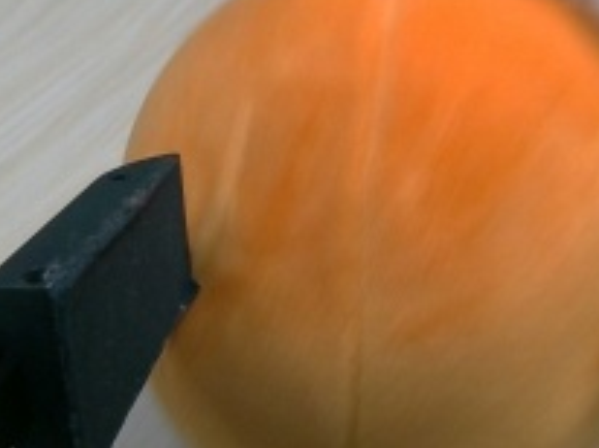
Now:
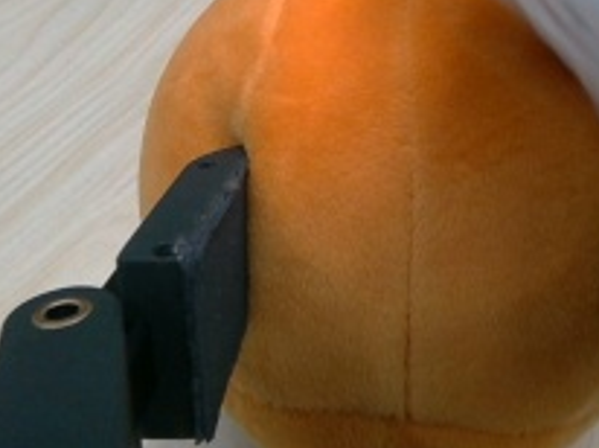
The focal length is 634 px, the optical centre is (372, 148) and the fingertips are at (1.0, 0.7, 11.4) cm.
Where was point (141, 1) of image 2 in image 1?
out of view
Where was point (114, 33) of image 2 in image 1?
out of view
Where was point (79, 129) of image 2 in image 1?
[77, 84]
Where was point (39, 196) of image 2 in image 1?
[38, 148]
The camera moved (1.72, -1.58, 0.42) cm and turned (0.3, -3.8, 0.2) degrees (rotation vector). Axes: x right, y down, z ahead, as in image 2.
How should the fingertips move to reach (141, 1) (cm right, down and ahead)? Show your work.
Match in image 1: out of view, so can't triangulate
Depth ~ 31.9 cm
Right of the camera = (x - centre x) * depth / focal length = (141 - 372) * 31.9 / 634 = -11.6 cm
Down from the camera = (y - centre y) * depth / focal length = (1 - 148) * 31.9 / 634 = -7.4 cm
Offset = (right, down, depth) - fingertips = (-11.6, -7.4, 31.9) - (1.0, 0.7, 11.4) = (-12.6, -8.1, 20.5) cm
If I closed now, would that point be between the fingertips? no
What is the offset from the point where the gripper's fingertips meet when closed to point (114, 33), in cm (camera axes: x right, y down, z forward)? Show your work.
Match in image 1: out of view, so can't triangulate
Depth ~ 29.8 cm
Right of the camera = (x - centre x) * depth / focal length = (114 - 372) * 29.8 / 634 = -12.1 cm
Down from the camera = (y - centre y) * depth / focal length = (33 - 148) * 29.8 / 634 = -5.4 cm
Offset = (right, down, depth) - fingertips = (-12.1, -5.4, 29.8) - (1.0, 0.7, 11.4) = (-13.1, -6.1, 18.4) cm
If I closed now, would that point be between the fingertips? no
